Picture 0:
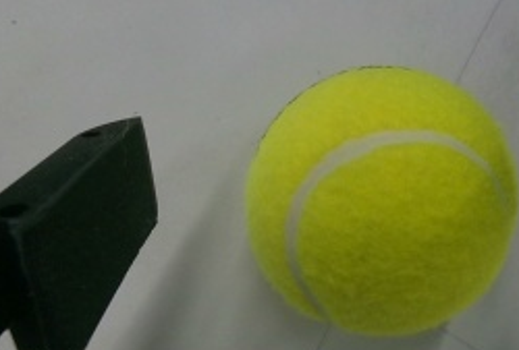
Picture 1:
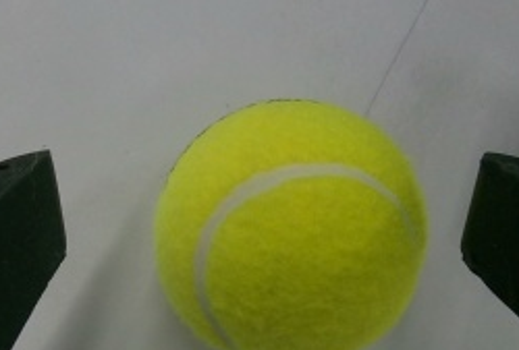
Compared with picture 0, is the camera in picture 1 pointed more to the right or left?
right

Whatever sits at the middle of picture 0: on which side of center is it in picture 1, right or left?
left

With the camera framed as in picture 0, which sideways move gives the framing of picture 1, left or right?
right

